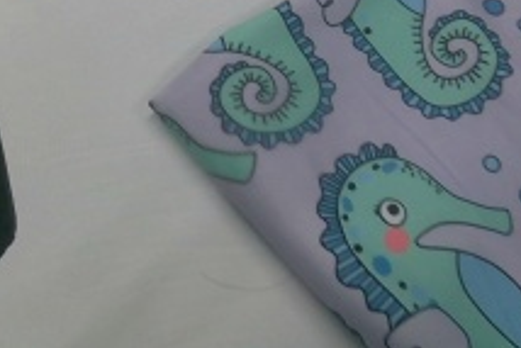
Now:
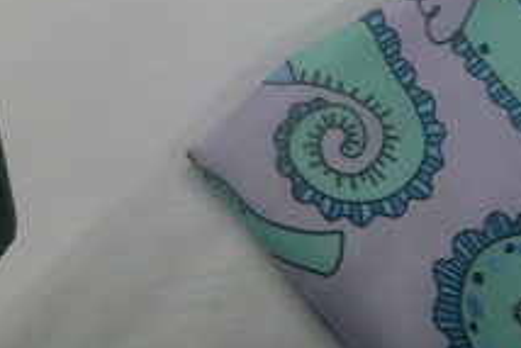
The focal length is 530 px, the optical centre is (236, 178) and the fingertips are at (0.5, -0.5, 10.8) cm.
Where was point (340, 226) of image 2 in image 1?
[253, 149]
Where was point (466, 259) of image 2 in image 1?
[344, 173]
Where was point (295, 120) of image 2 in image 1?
[225, 77]
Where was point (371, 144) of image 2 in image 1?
[279, 94]
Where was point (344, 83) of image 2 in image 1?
[260, 52]
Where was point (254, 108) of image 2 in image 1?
[197, 69]
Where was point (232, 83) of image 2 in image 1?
[185, 56]
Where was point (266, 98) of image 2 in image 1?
[205, 62]
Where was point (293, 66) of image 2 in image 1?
[224, 40]
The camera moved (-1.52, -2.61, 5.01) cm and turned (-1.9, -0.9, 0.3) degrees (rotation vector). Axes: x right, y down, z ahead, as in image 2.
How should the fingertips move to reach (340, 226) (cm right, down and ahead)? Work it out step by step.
In image 1: (253, 149)
Lens distortion: small
With the camera's turn undone = (253, 149) rotated by (1.9, 0.9, -0.3) degrees = (261, 131)
Parallax in y = 131 - 226 = -95 px
Pixels from centre = 131 - 178 = -47 px
Depth = (focal length · move down - pixels from centre · move ahead) / parallax = (530 · (-2.61) - (-47) · 5.01) / (-95) = (-1383.3 - (-235.47)) / (-95) = -1147.83 / (-95) = 12.1 cm
Right of the camera = (x - centre x) · depth / focal length = (340 - 236) · 12.1 / 530 = 2.4 cm
Down from the camera = (y - centre y) · depth / focal length = (226 - 178) · 12.1 / 530 = 1.1 cm
Offset = (right, down, depth) - fingertips = (2.4, 1.1, 12.1) - (0.5, -0.5, 10.8) = (1.9, 1.6, 1.3) cm
Between the fingers? no
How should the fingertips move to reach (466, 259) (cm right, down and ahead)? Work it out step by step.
In image 1: (344, 173)
Lens distortion: small
With the camera's turn undone = (344, 173) rotated by (1.9, 0.9, -0.3) degrees = (353, 155)
Parallax in x = 353 - 466 = -113 px
Pixels from centre = 353 - 236 = 117 px
Depth = (focal length · move right - pixels from centre · move ahead) / parallax = (530 · (-1.52) - 117 · 5.01) / (-113) = (-805.6 - 586.17) / (-113) = -1391.77 / (-113) = 12.3 cm
Right of the camera = (x - centre x) · depth / focal length = (466 - 236) · 12.3 / 530 = 5.3 cm
Down from the camera = (y - centre y) · depth / focal length = (259 - 178) · 12.3 / 530 = 1.9 cm
Offset = (right, down, depth) - fingertips = (5.3, 1.9, 12.3) - (0.5, -0.5, 10.8) = (4.8, 2.4, 1.5) cm
Between the fingers? no
